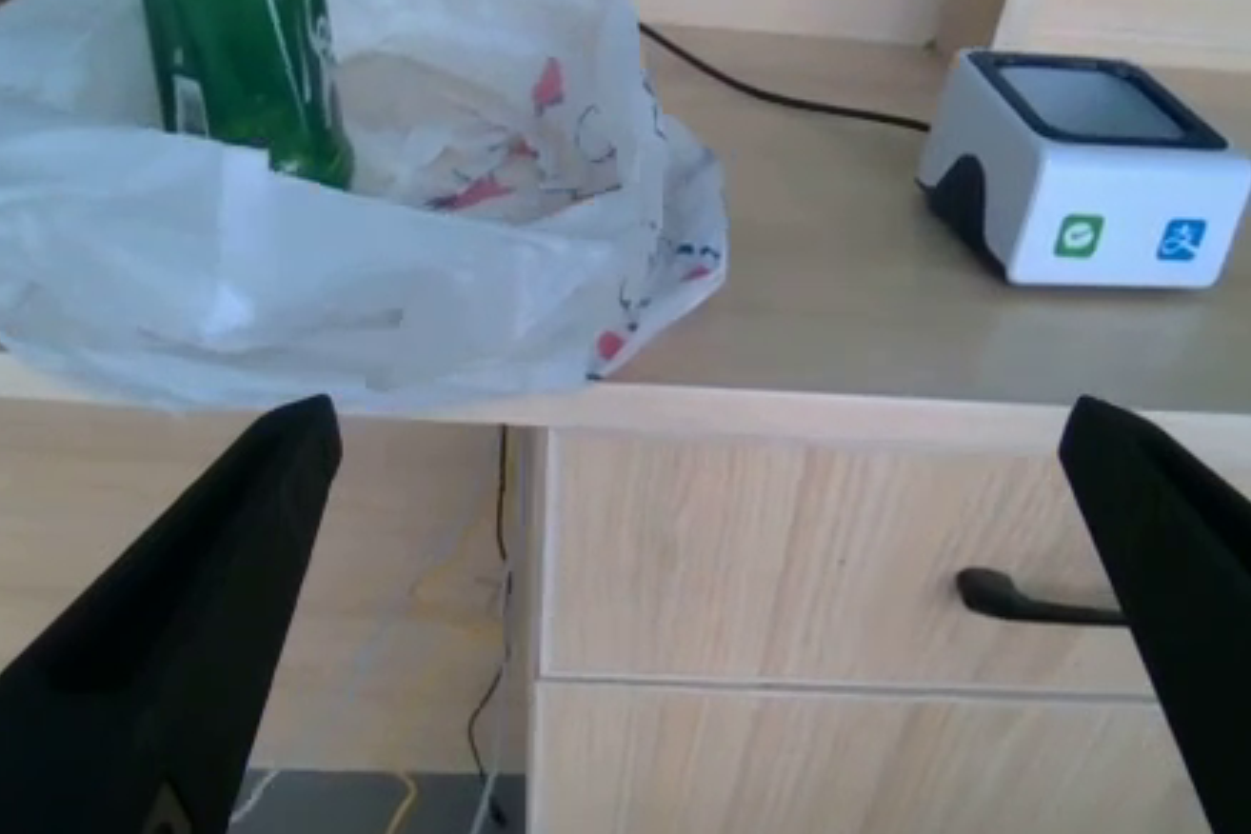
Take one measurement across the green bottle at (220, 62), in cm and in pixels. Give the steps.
Actual size ≈ 5.9 cm
Endpoints: (159, 72), (331, 45)
Size in pixels = sqrt((331 - 159)^2 + (72 - 45)^2) = 174 px
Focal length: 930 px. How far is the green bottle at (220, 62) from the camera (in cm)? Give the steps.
Distance = focal length * actual size / size in pixels = 930 * 5.9 / 174 = 31.5 cm
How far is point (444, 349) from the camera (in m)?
0.19
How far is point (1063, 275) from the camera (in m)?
0.37
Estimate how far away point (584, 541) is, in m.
0.34
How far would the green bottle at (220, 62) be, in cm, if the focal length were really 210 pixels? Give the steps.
Distance = focal length * actual size / size in pixels = 210 * 5.9 / 174 = 7.1 cm
